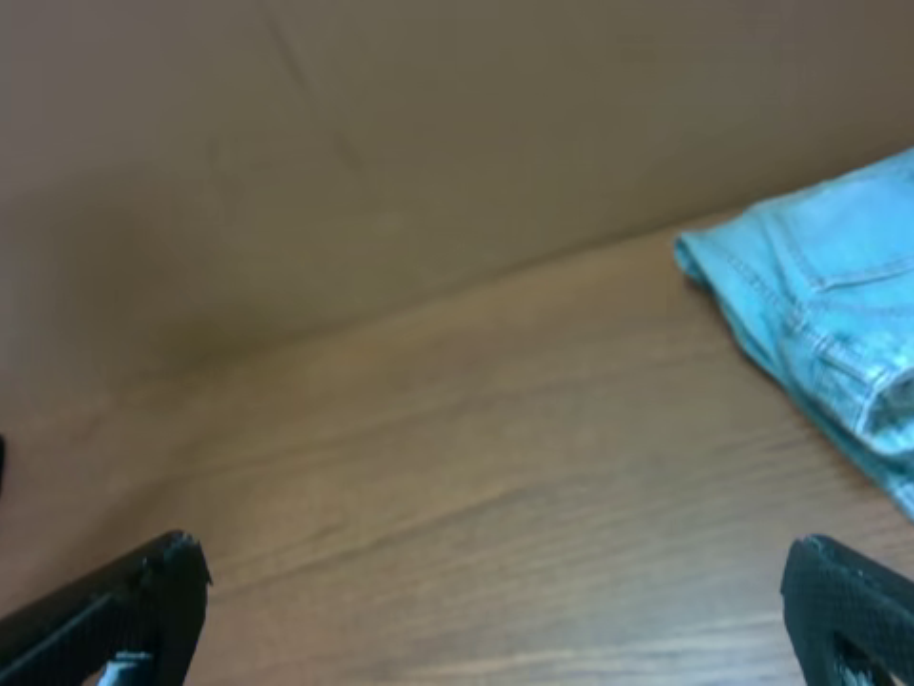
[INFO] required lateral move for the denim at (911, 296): right
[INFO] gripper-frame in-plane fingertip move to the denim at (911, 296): 28.3 cm to the right / 7.5 cm down
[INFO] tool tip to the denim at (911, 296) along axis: 32.3 cm
